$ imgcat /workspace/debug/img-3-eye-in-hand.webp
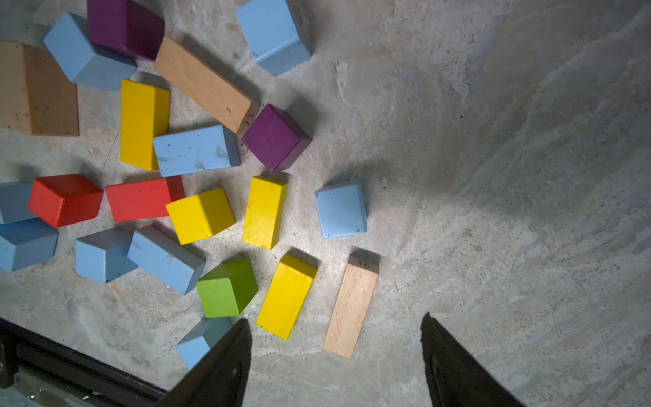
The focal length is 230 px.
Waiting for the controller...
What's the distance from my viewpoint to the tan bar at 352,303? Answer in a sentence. The scene depth at the tan bar at 352,303 is 177 mm.
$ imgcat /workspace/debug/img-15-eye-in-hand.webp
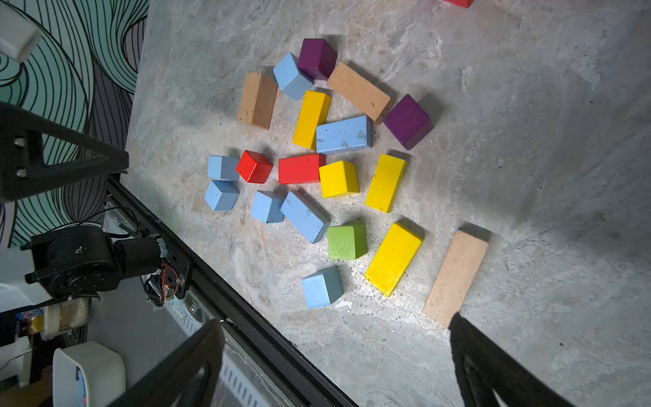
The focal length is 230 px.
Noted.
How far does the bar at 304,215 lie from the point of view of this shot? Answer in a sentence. The camera is separated from the bar at 304,215 by 265 mm.
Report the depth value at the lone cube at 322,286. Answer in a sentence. The depth of the lone cube at 322,286 is 237 mm.
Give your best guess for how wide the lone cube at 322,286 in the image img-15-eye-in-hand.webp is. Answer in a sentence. A gripper closing on the lone cube at 322,286 in the image img-15-eye-in-hand.webp needs an opening of about 42 mm.
